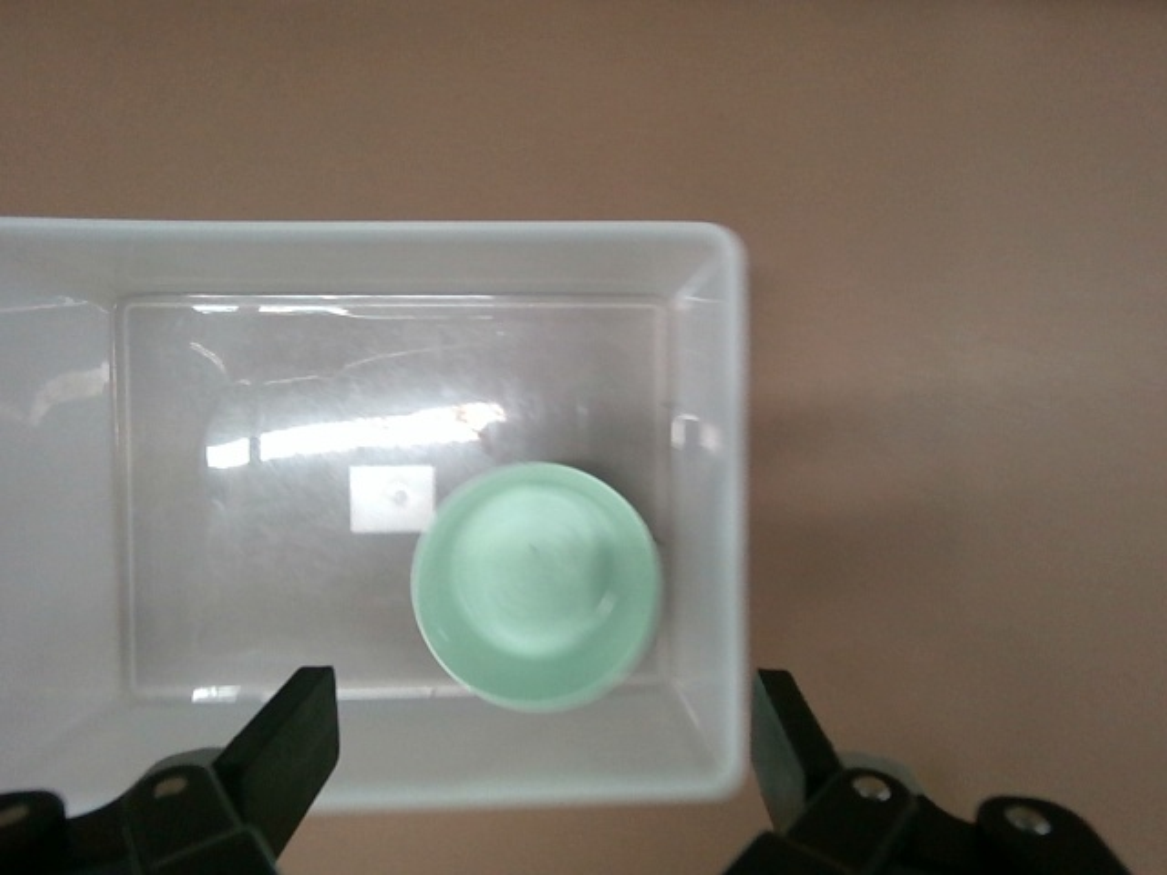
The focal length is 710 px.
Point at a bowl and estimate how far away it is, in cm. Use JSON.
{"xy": [533, 586], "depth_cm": 39.0}
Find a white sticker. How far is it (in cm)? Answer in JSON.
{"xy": [389, 496], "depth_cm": 38.5}
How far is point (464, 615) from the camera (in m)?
0.384
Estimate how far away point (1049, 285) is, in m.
0.406
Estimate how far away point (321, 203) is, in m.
0.379
